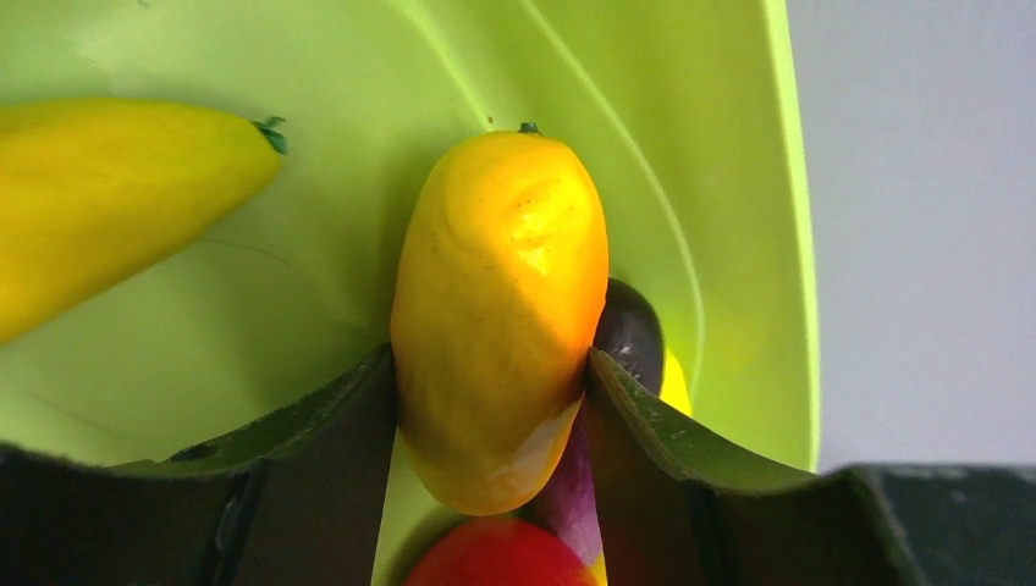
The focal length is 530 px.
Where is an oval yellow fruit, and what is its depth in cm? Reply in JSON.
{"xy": [501, 293], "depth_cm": 11.7}
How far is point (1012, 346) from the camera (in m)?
0.22
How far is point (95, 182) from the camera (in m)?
0.08
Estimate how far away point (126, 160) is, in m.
0.09
